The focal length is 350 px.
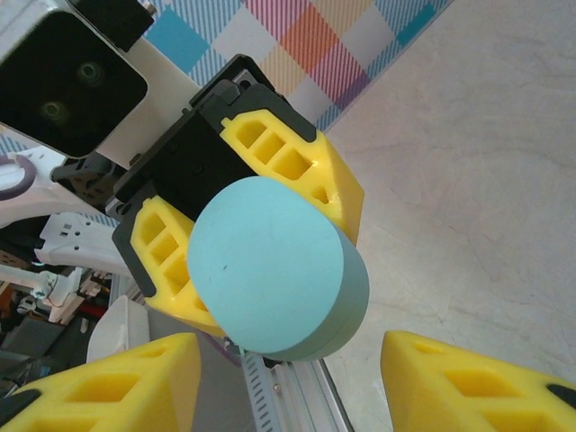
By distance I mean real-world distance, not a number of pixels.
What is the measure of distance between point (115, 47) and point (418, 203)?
0.42 metres

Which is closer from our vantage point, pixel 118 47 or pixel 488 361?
pixel 488 361

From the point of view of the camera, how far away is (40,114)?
0.11 meters

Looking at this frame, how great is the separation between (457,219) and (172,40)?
52.9 cm

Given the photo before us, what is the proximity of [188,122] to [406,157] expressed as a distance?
0.44 meters

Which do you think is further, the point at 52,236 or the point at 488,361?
the point at 52,236

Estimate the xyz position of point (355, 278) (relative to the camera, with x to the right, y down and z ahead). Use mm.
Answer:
(18, 15, 87)

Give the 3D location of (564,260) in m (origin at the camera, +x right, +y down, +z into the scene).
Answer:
(0.263, 0.041, 0.328)

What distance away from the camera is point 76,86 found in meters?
0.12

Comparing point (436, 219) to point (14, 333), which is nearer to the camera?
point (436, 219)

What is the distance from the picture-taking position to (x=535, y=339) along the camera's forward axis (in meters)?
0.32

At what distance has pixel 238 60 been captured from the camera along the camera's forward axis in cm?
16.0

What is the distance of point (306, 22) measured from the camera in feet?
2.10

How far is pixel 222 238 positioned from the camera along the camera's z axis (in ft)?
0.33

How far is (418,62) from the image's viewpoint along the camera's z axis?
1.972 ft

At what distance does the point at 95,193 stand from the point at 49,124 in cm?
16.1

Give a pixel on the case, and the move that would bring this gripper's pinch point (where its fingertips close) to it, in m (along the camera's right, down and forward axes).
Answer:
(270, 265), offset (-0.005, -0.023, -0.005)

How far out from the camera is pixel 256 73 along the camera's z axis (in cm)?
16.2
